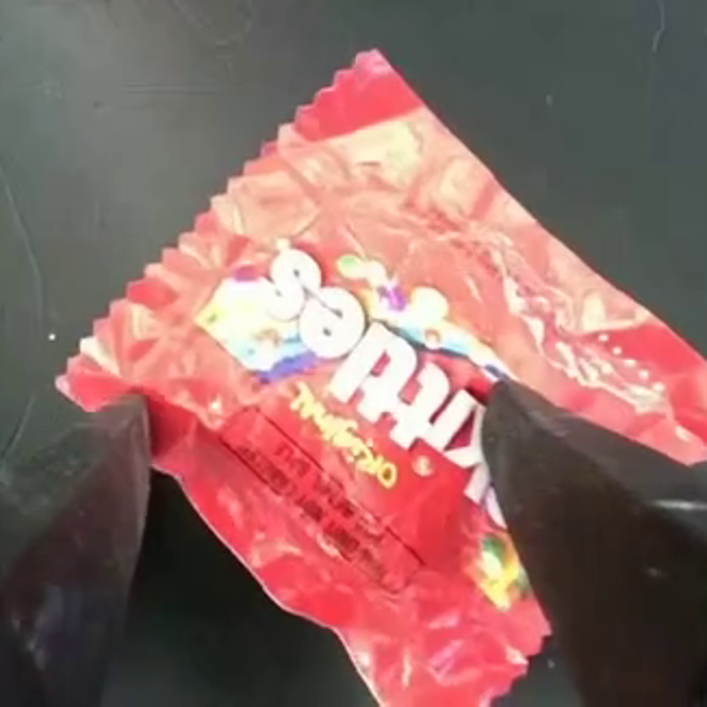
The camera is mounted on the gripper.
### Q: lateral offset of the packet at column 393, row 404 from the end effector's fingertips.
1.0 cm to the right.

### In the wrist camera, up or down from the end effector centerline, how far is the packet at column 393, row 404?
0.7 cm up.

